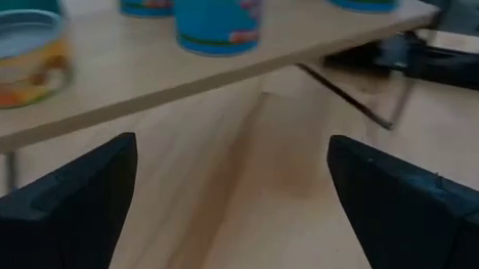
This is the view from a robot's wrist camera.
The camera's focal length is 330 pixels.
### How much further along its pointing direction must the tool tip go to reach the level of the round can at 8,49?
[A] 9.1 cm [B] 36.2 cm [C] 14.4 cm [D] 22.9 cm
A

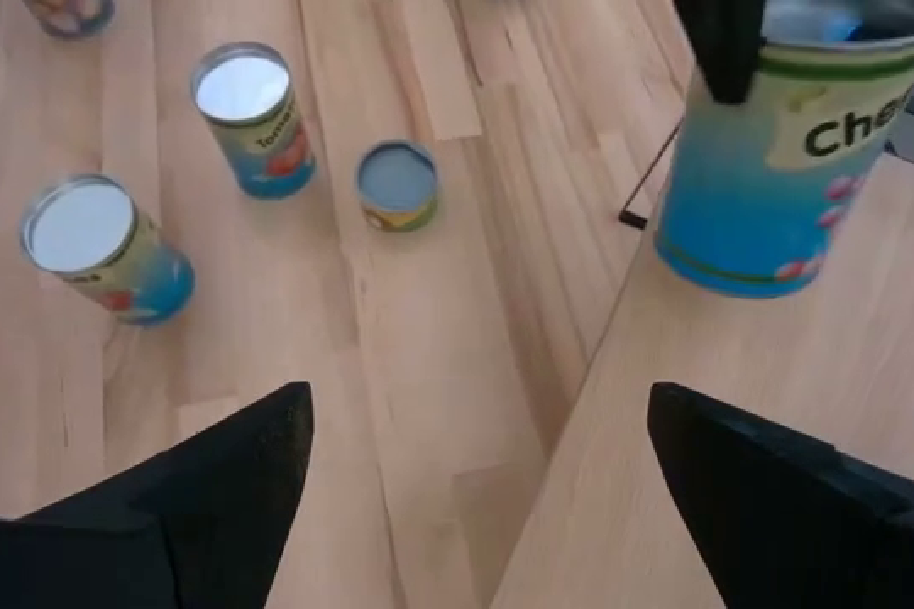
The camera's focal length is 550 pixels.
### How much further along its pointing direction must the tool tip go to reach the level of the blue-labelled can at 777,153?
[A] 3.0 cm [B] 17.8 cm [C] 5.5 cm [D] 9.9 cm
D

